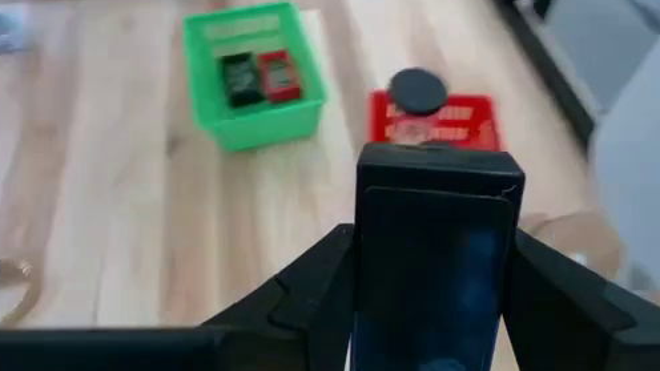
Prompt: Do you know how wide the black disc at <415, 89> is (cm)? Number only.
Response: 4.4

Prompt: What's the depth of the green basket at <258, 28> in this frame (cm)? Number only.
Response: 46.1

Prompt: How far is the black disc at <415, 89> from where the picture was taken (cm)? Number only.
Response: 33.5

